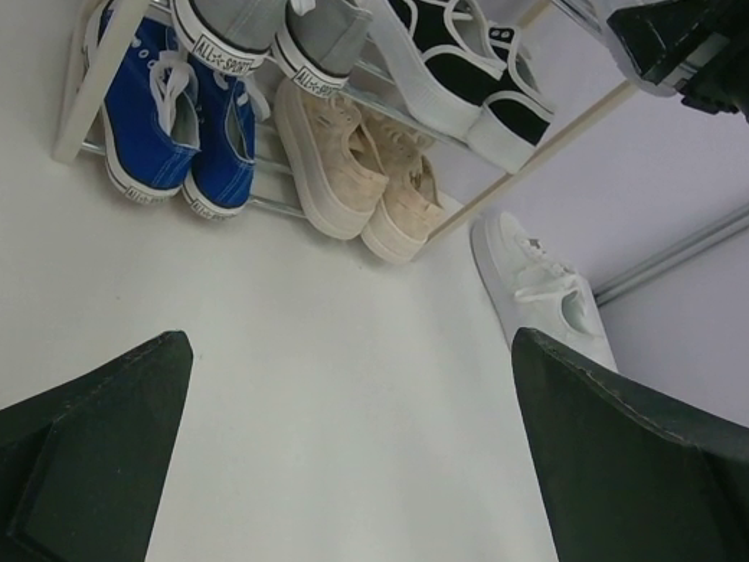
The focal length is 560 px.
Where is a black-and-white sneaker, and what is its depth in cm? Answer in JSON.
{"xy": [429, 25], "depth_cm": 52.6}
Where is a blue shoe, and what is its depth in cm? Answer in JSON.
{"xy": [147, 108], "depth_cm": 48.2}
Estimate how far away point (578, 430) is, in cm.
10.6
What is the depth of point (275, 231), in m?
0.628
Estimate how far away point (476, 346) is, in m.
0.751
